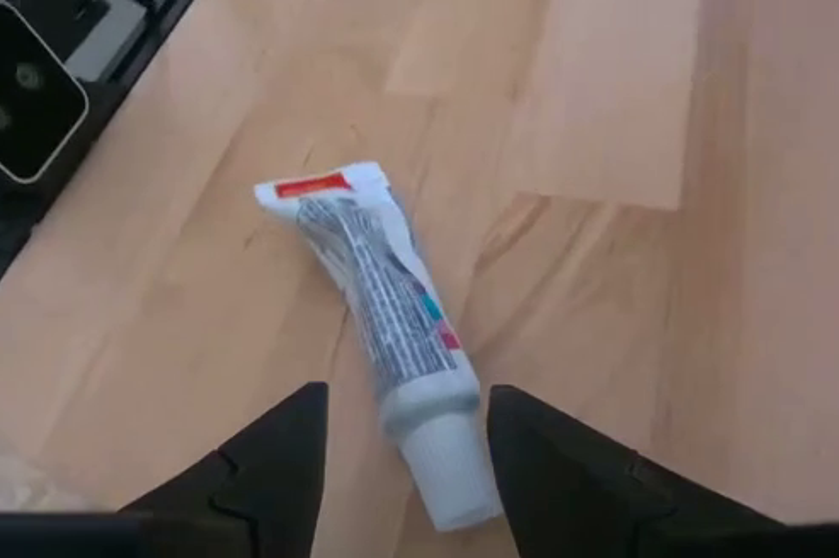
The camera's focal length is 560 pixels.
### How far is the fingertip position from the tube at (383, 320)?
Roughly 0.8 inches.

